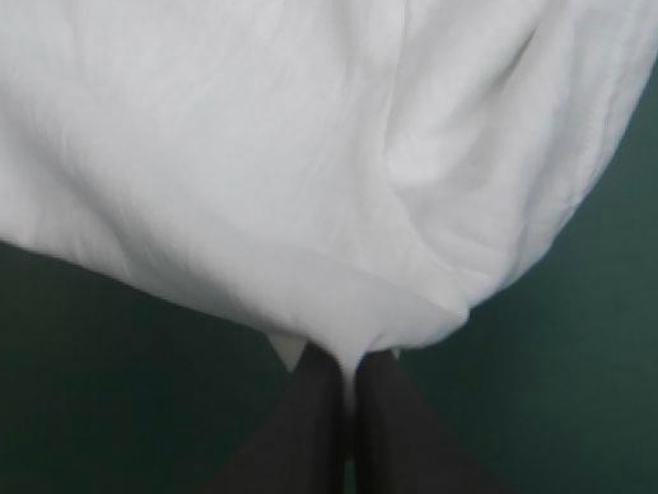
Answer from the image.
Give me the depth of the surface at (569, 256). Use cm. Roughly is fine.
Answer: 22 cm
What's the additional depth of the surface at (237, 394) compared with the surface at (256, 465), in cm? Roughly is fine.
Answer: 17 cm
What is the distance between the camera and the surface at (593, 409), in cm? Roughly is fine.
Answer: 23 cm
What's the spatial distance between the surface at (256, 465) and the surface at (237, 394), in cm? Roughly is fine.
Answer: 17 cm
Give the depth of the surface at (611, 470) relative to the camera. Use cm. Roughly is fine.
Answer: 23 cm
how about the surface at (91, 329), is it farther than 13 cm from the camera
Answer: yes
